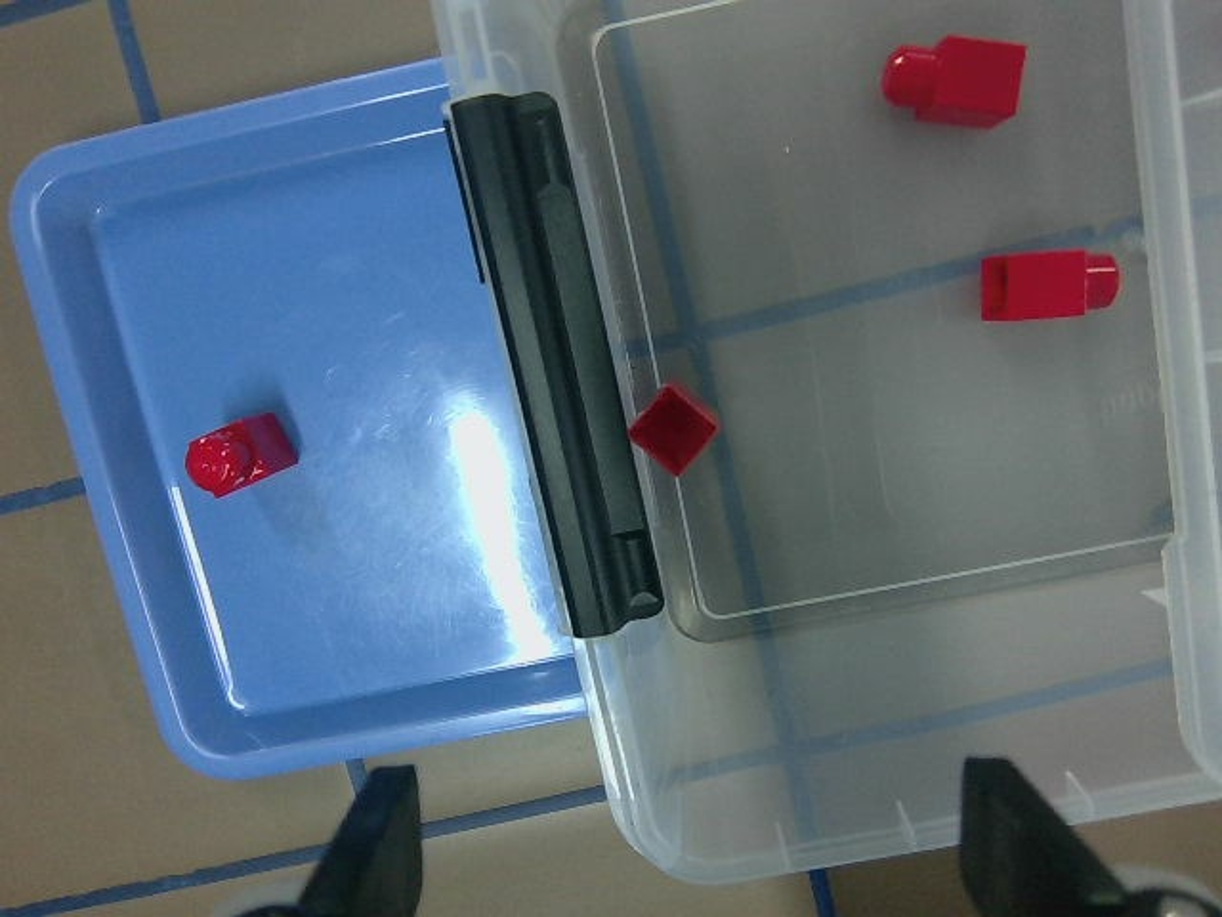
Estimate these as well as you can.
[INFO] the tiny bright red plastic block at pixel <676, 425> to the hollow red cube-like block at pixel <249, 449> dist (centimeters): 21
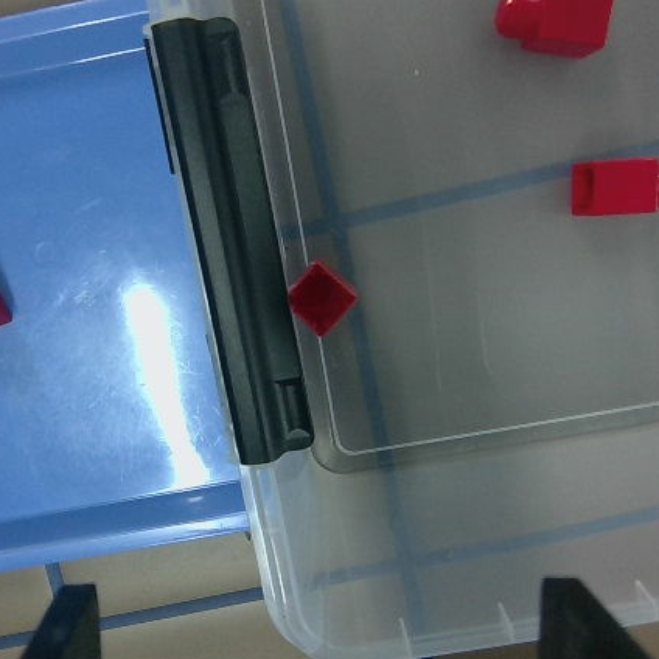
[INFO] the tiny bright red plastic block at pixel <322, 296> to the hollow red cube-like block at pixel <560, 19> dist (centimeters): 20
